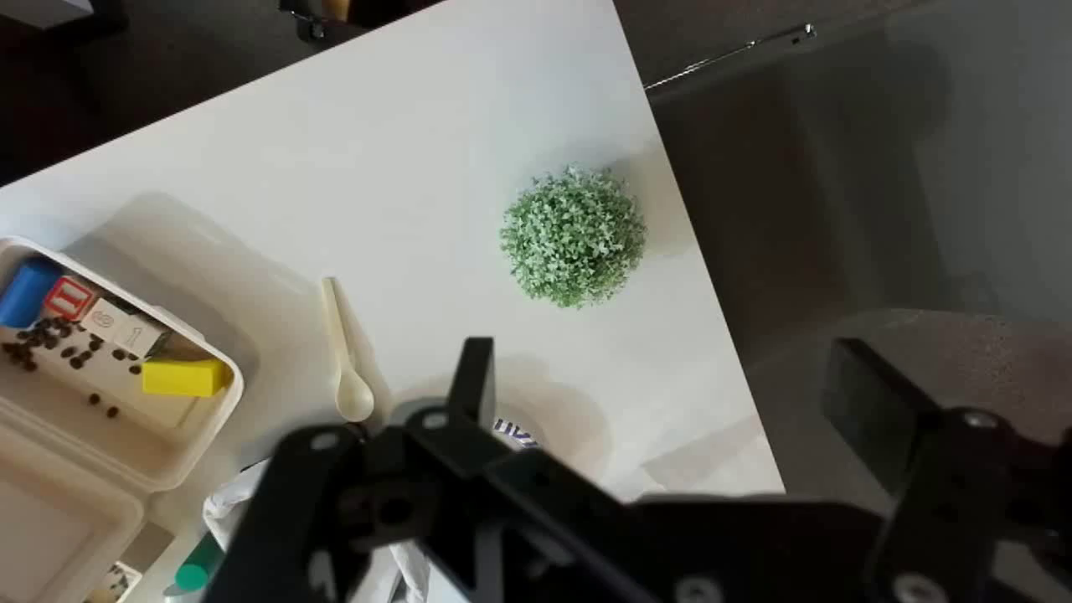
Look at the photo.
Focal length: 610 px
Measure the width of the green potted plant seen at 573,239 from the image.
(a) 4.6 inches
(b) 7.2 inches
a
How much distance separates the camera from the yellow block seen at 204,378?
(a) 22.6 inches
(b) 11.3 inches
a
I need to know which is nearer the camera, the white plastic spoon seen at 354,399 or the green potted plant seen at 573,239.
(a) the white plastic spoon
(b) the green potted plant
b
